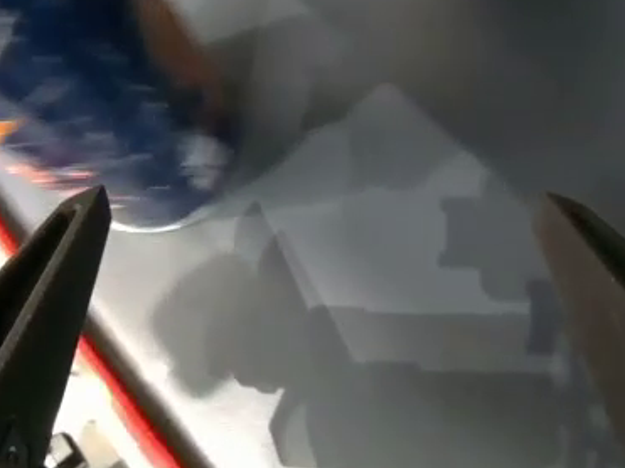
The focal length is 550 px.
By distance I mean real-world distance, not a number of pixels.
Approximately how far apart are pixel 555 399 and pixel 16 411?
171 millimetres

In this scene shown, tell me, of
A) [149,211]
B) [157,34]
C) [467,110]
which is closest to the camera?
[157,34]

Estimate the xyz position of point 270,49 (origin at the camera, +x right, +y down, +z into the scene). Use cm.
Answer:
(-1.8, -7.8, 22.9)

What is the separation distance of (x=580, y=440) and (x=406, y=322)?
2.65 inches

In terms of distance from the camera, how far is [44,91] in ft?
0.33

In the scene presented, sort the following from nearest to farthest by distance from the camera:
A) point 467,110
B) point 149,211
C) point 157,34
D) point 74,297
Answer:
point 74,297 < point 157,34 < point 149,211 < point 467,110

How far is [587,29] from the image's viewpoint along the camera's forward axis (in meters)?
0.22

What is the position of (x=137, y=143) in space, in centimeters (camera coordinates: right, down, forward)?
(-4.4, -2.2, 13.5)

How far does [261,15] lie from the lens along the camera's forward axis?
0.764 feet

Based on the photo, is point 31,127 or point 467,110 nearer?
point 31,127

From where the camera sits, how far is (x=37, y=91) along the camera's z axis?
3.93 inches

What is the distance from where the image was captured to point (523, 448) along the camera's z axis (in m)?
0.19

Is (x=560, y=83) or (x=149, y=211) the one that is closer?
(x=149, y=211)

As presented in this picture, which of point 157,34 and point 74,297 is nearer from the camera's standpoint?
point 74,297

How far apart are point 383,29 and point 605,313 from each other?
0.16m

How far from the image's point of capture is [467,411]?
0.627ft

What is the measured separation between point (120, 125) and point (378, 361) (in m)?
0.12

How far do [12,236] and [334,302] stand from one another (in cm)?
13.0

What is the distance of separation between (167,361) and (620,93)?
0.20m

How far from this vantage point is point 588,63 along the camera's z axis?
0.22m

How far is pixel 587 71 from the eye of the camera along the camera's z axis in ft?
0.72

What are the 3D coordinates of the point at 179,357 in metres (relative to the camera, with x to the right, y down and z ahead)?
(-0.049, 0.046, 0.201)

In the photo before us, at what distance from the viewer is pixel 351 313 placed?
0.20 m
